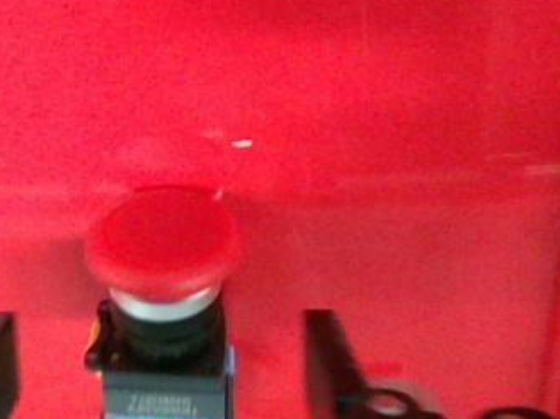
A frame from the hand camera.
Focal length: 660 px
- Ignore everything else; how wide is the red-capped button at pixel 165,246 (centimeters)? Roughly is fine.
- About 4 centimeters
